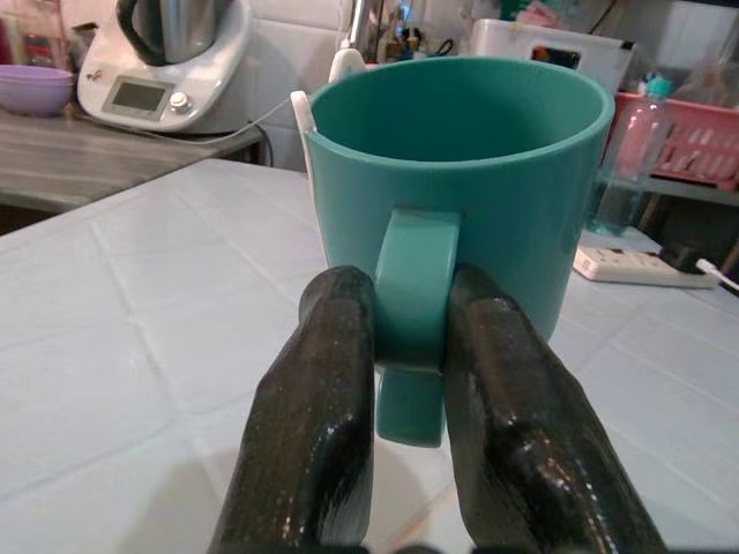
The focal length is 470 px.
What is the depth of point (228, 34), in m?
0.883
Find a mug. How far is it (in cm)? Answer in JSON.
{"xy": [504, 173], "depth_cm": 9.7}
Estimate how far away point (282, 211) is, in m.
0.577
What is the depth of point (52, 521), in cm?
17.9
